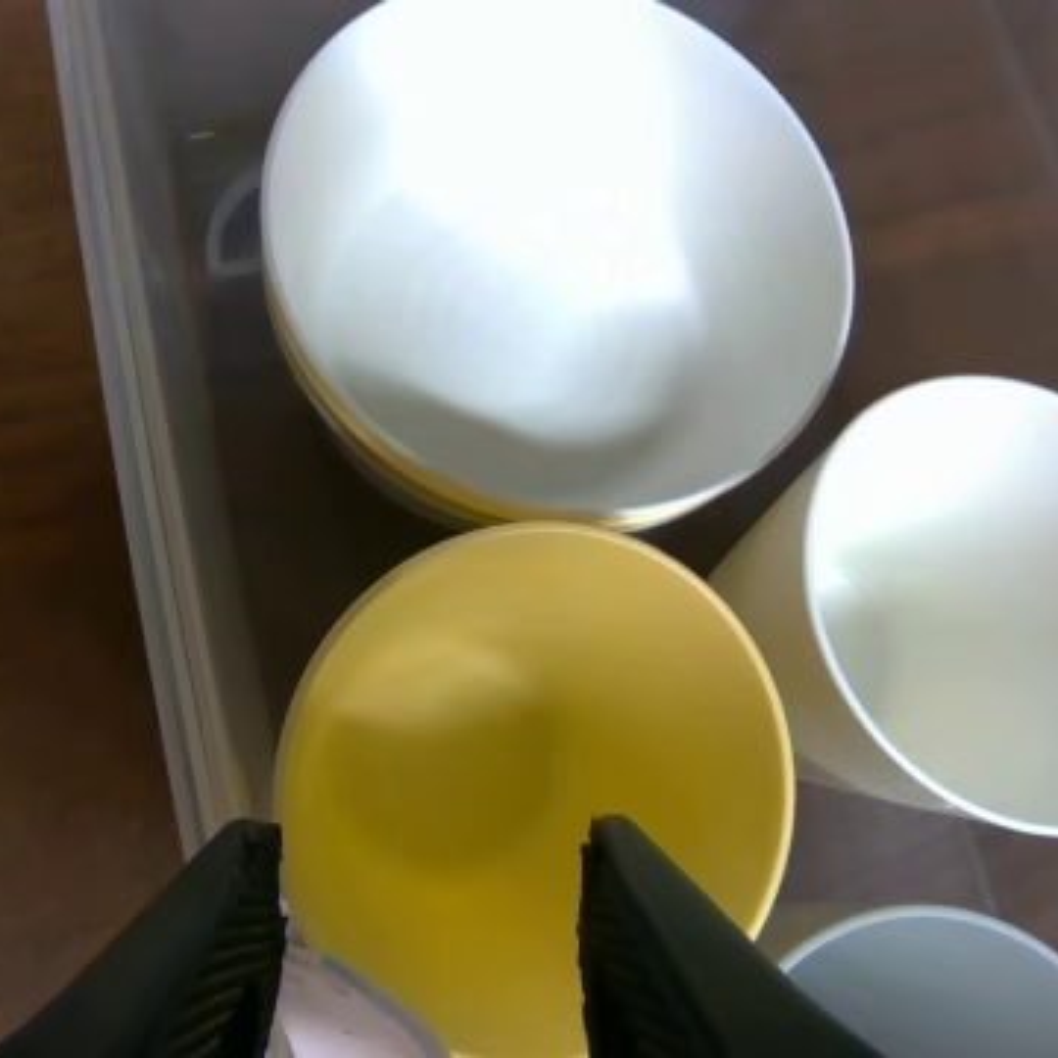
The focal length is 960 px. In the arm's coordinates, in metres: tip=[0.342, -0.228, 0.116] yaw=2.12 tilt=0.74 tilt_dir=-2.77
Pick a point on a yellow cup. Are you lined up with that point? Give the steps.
Yellow cup: pixel (542, 603)
Spot straight below the gripper: (313, 829)
Gap right in the image ~ 0.032 m
Gap up in the image ~ 0.038 m
Image right, in the arm's axes = (cos(yaw), sin(yaw)) = (cos(2.12), sin(2.12)) = (-0.522, 0.853)
Image up, in the arm's axes = (-sin(yaw), cos(yaw)) = (-0.853, -0.522)
Move = gap right * image right + gap up * image up = 0.032 * (-0.522, 0.853) + 0.038 * (-0.853, -0.522) = (-0.049, 0.007) m
Target = tip + move = (0.342, -0.228) + (-0.049, 0.007) = (0.293, -0.221) m
Length of the move = sqrt((-0.049)**2 + 0.007**2) = 0.049 m
Lined up (within 0.02 m)? 0.049 >= 0.02, so no
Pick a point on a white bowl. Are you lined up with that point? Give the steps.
White bowl: pixel (562, 260)
Spot straight below the gripper: (313, 829)
Gap right in the image ~ 0.056 m
Gap up in the image ~ 0.135 m
Image right, in the arm's axes = (cos(yaw), sin(yaw)) = (cos(2.12), sin(2.12)) = (-0.522, 0.853)
Image up, in the arm's axes = (-sin(yaw), cos(yaw)) = (-0.853, -0.522)
Move = gap right * image right + gap up * image up = 0.056 * (-0.522, 0.853) + 0.135 * (-0.853, -0.522) = (-0.144, -0.023) m
Target = tip + move = (0.342, -0.228) + (-0.144, -0.023) = (0.198, -0.251) m
Length of the move = sqrt((-0.144)**2 + (-0.023)**2) = 0.146 m
Lined up (within 0.02 m)? 0.146 >= 0.02, so no
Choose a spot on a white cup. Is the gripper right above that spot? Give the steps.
White cup: pixel (974, 586)
Spot straight below the gripper: (313, 829)
Gap right in the image ~ 0.135 m
Gap up in the image ~ 0.051 m
Image right, in the arm's axes = (cos(yaw), sin(yaw)) = (cos(2.12), sin(2.12)) = (-0.522, 0.853)
Image up, in the arm's axes = (-sin(yaw), cos(yaw)) = (-0.853, -0.522)
Move = gap right * image right + gap up * image up = 0.135 * (-0.522, 0.853) + 0.051 * (-0.853, -0.522) = (-0.114, 0.089) m
Target = tip + move = (0.342, -0.228) + (-0.114, 0.089) = (0.228, -0.139) m
Length of the move = sqrt((-0.114)**2 + 0.089**2) = 0.145 m
Lined up (within 0.02 m)? 0.145 >= 0.02, so no
